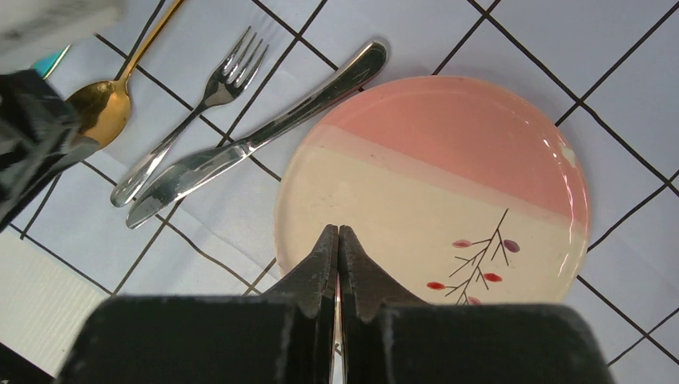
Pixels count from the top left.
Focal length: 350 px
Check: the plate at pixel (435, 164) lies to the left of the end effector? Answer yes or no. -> no
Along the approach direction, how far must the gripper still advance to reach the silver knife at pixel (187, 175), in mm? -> 83
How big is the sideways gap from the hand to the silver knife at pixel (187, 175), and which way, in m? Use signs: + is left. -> +0.109
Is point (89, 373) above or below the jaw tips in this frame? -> below
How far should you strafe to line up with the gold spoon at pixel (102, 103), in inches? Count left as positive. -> +6.4
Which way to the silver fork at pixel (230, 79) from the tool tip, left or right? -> left
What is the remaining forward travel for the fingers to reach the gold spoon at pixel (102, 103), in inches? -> 4.5
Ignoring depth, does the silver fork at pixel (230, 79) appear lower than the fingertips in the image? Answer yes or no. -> no
